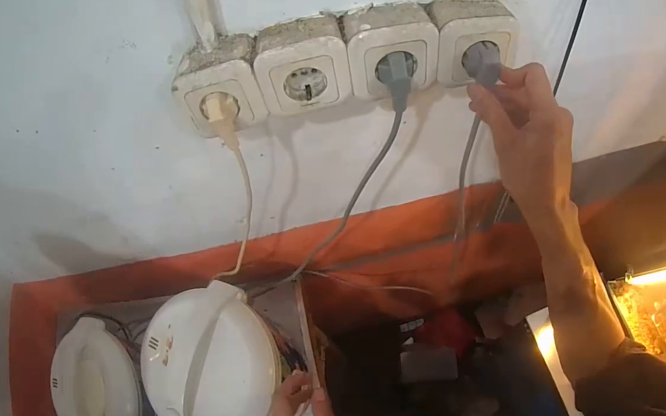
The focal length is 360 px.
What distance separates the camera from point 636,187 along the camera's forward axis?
714mm

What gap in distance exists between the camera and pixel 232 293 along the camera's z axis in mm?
541

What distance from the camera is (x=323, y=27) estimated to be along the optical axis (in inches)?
11.07

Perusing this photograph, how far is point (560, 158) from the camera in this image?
254 millimetres

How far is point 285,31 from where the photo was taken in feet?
0.95

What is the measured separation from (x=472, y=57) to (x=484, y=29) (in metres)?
0.03

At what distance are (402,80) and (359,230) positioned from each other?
1.330 ft

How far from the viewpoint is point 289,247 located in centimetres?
66.7

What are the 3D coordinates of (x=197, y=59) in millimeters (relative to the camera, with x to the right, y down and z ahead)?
(-129, -127, 291)

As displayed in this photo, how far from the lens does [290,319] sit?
0.74 meters

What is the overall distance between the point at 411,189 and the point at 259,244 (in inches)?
11.50

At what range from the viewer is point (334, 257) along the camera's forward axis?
29.57 inches

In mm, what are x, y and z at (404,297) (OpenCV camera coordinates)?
(222, 290, 1131)

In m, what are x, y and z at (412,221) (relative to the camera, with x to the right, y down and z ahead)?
(0.148, 0.026, 0.665)

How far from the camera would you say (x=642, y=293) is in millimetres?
445
